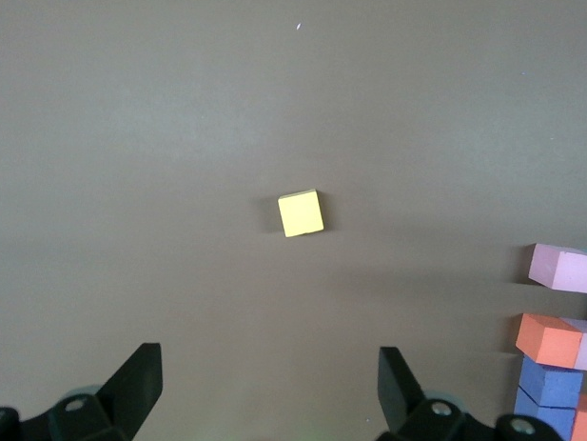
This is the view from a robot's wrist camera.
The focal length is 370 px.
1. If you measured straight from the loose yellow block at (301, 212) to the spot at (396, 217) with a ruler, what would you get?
around 0.17m
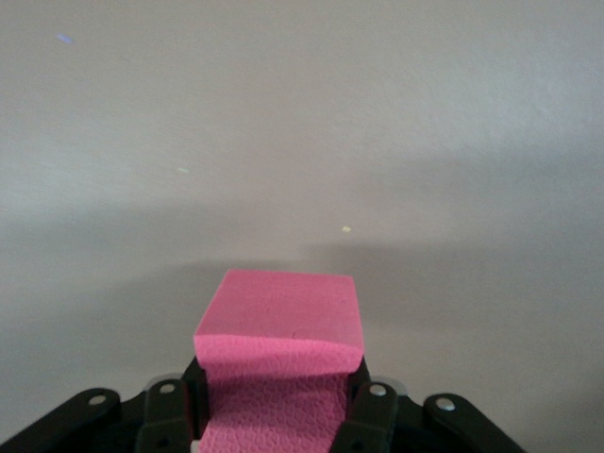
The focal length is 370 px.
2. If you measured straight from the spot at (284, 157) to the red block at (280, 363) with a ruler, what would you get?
around 0.16m
